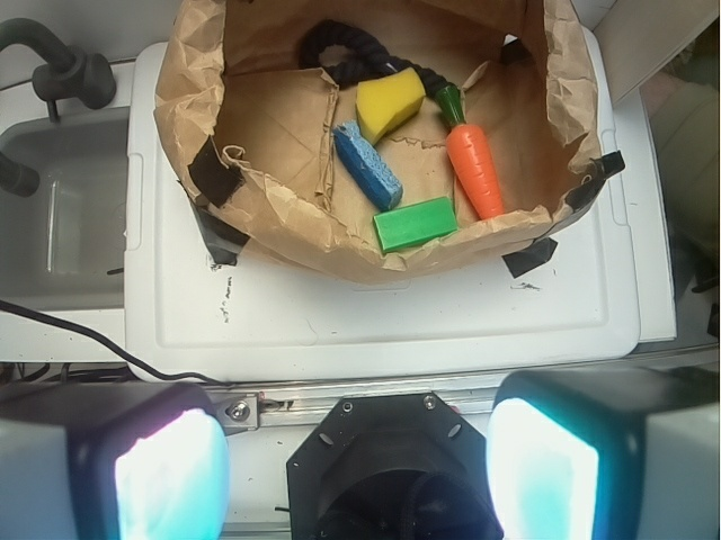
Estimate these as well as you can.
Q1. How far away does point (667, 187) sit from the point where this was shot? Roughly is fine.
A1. 45 cm

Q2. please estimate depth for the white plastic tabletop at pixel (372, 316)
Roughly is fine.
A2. 29 cm

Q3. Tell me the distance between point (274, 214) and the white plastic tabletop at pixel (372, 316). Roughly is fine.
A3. 14 cm

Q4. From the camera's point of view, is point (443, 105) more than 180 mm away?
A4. Yes

